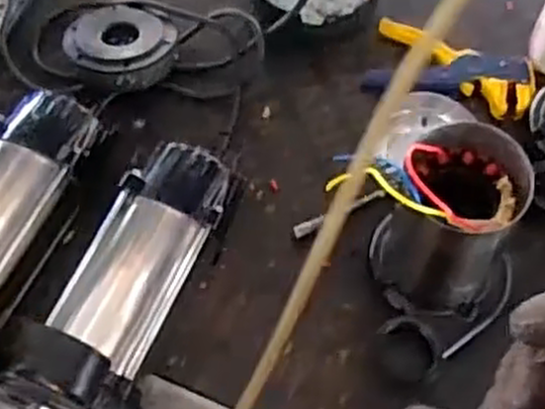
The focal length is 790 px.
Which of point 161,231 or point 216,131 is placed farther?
point 216,131

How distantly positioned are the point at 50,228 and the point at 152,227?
0.404 ft

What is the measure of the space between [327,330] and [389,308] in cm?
5.6

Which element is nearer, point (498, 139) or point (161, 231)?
point (498, 139)

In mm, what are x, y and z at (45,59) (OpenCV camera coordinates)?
(-236, -151, 822)

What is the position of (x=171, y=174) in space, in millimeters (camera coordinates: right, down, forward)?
(-83, -25, 652)

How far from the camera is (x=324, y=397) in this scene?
659 mm

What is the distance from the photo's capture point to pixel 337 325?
680mm

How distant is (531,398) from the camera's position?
0.984 feet

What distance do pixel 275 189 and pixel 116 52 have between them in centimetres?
20.4

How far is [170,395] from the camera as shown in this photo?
2.163 ft

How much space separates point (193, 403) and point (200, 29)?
14.53 inches

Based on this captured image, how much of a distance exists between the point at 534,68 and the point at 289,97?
0.25m

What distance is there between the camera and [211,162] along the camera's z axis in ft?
2.15

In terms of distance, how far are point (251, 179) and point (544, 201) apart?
269 millimetres

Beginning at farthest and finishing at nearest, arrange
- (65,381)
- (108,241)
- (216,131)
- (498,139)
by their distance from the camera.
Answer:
(216,131), (108,241), (498,139), (65,381)

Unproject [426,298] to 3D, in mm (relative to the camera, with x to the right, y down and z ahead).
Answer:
(128, 78, 657)

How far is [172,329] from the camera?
2.231ft

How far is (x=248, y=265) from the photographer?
702 mm

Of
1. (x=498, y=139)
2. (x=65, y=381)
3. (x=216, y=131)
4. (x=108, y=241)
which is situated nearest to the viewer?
(x=65, y=381)

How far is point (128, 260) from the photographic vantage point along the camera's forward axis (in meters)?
0.63

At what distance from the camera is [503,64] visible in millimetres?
787

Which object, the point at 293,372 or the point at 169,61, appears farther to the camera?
the point at 169,61
